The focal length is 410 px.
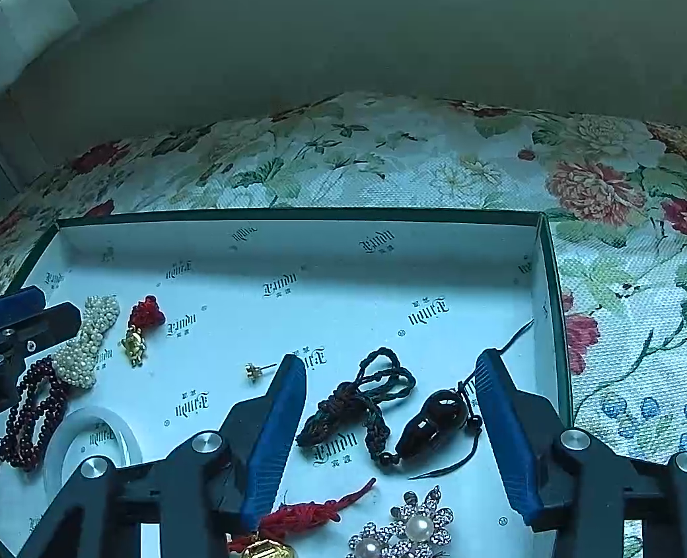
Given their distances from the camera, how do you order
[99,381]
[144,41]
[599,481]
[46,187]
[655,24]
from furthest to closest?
[46,187]
[144,41]
[655,24]
[99,381]
[599,481]

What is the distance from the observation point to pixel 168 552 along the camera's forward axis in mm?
51

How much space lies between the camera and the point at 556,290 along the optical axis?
0.136 m

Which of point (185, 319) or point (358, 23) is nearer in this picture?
point (185, 319)

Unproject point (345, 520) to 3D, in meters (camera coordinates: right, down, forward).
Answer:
(-0.002, 0.090, 0.132)

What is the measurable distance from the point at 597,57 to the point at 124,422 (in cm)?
48.6

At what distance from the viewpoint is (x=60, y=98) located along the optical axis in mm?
459

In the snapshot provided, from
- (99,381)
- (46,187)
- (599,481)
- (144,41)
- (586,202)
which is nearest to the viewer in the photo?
(599,481)

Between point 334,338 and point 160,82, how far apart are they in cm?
41.4

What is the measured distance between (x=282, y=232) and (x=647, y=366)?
0.187 meters

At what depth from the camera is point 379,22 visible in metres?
0.340

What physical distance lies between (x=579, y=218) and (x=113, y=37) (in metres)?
0.540

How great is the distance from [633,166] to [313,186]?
24.1 centimetres

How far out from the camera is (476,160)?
0.849 ft

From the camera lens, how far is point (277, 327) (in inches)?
7.65

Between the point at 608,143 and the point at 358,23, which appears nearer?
the point at 608,143

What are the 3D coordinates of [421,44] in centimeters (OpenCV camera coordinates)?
(7.2, -23.4, 35.0)

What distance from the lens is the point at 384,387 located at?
160 millimetres

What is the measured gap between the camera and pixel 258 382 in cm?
17.8

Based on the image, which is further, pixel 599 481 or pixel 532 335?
pixel 532 335

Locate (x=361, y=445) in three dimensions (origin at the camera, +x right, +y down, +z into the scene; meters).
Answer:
(0.006, 0.066, 0.150)

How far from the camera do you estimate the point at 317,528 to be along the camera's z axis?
132mm

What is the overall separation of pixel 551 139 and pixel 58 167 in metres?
0.612
